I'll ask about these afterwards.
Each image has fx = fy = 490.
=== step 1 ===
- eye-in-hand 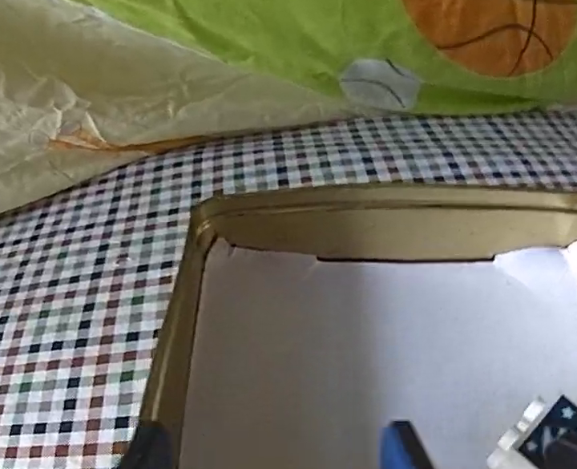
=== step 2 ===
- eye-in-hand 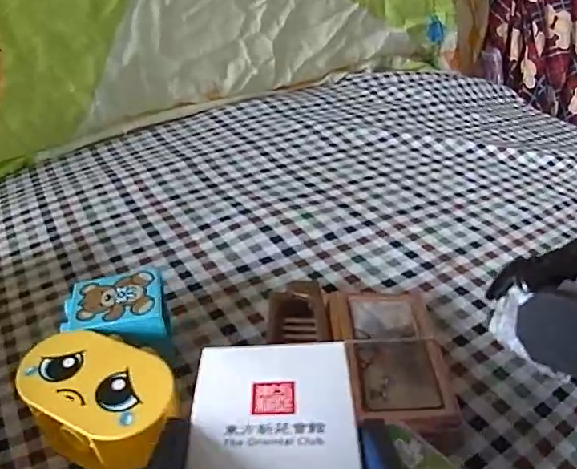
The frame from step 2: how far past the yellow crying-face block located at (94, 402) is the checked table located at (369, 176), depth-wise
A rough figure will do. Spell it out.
Two hundred one millimetres
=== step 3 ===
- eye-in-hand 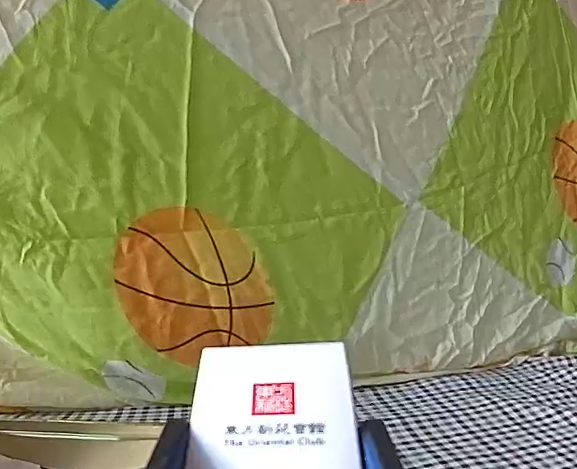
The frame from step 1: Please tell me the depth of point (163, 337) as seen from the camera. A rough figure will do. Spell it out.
One hundred sixty-two millimetres
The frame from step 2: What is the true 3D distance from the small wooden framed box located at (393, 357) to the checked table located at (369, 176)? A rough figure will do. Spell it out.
One hundred eighty-eight millimetres
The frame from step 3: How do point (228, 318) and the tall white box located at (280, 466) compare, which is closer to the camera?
The tall white box located at (280, 466)
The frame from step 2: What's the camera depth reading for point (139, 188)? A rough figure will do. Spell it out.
Three hundred twenty-eight millimetres
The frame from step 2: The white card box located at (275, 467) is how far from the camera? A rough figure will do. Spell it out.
Ninety-six millimetres
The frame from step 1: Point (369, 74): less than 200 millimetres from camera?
No
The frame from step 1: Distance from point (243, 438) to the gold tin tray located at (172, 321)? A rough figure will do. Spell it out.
Fifty millimetres
